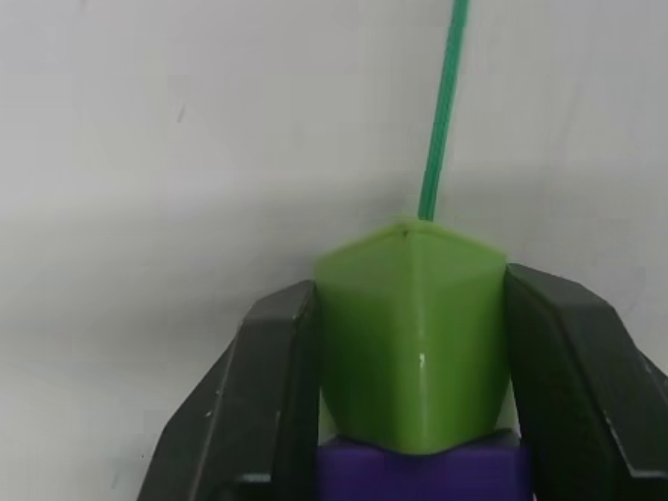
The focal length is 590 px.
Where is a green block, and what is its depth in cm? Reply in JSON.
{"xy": [413, 293], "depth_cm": 7.8}
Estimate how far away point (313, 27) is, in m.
0.108
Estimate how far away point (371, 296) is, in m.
0.082
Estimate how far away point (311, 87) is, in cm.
10.8
